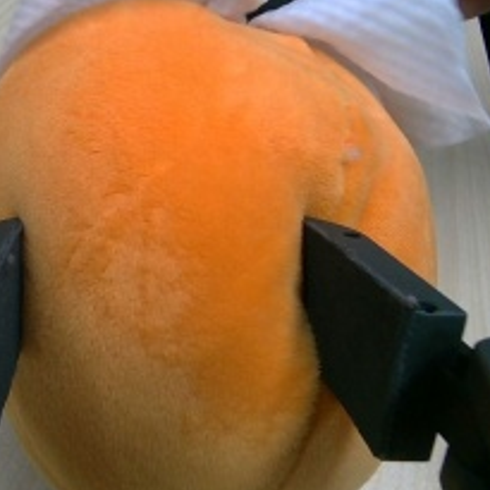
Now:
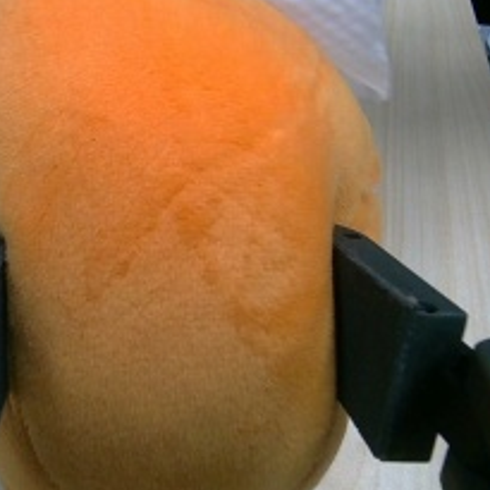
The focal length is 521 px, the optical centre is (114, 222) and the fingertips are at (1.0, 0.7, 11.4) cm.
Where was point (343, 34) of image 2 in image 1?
[413, 63]
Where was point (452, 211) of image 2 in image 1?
[461, 250]
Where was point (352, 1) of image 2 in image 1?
[419, 31]
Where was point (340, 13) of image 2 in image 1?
[407, 43]
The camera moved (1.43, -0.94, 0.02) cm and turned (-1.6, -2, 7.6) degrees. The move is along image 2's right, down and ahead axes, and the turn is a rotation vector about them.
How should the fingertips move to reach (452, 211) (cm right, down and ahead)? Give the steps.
Match in image 1: (461, 250)
Lens distortion: small
Corrected for the turn = (461, 250) rotated by (1.6, 2, -7.6) degrees = (488, 187)
Parallax in x = 488 − 452 = 36 px
Pixels from centre = 488 − 114 = 374 px
Depth = (focal length × move right − pixels from centre × move ahead) ÷ parallax = (521 × 1.43 − 374 × 0.02) ÷ 36 = (745.03 − 7.48) ÷ 36 = 737.55 ÷ 36 = 20.5 cm
Right of the camera ≈ 13.5 cm
Down from the camera ≈ -0.4 cm
From the fingertips = (right, down, depth) − fingertips = (13.5, -0.4, 20.5) − (1.0, 0.7, 11.4) = (12.5, -1.1, 9.1) cm
If I closed now, would that point be between the fingertips? no
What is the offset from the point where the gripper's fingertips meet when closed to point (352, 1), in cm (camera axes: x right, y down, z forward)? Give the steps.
Match in image 1: (419, 31)
Lens distortion: small
Corrected for the turn = (419, 31) rotated by (1.6, 2, -7.6) degrees = (418, -31)
Parallax in x = 418 − 352 = 66 px
Pixels from centre = 418 − 114 = 304 px
Depth = (focal length × move right − pixels from centre × move ahead) ÷ parallax = (521 × 1.43 − 304 × 0.02) ÷ 66 = (745.03 − 6.08) ÷ 66 = 738.95 ÷ 66 = 11.2 cm
Right of the camera = (x − centre x) × depth ÷ focal length = (352 − 114) × 11.2 ÷ 521 = 5.1 cm
Down from the camera = (y − centre y) × depth ÷ focal length = (1 − 222) × 11.2 ÷ 521 = -4.8 cm
From the fingertips = (right, down, depth) − fingertips = (5.1, -4.8, 11.2) − (1.0, 0.7, 11.4) = (4.1, -5.5, -0.2) cm
If I closed now, would that point be between the fingertips? no
